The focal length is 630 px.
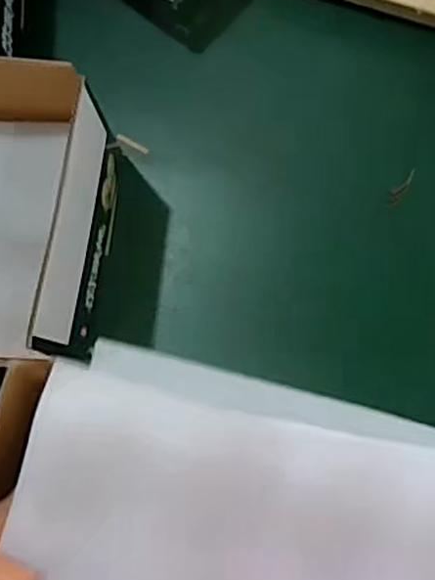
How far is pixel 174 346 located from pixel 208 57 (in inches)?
12.70

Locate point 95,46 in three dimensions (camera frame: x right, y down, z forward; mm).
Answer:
(-139, -279, 698)

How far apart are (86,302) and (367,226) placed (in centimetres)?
30.3

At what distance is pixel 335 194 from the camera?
687 millimetres

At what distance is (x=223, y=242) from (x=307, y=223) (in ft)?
0.31

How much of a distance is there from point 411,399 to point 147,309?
0.28 metres

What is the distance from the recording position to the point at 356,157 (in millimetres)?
684

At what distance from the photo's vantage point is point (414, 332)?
65.8cm

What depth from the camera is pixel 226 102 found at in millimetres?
688

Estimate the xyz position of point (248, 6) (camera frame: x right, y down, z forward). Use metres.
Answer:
(0.035, -0.332, 0.689)

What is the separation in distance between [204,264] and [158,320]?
7.4 cm

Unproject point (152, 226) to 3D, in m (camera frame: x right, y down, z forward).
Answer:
(-0.066, -0.071, 0.670)

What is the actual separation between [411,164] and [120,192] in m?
0.32

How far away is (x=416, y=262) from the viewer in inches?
26.21

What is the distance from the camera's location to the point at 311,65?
2.243 ft

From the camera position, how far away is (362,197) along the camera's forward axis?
0.68 m

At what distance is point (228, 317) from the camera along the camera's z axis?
2.192 ft

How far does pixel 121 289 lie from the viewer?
26.17 inches
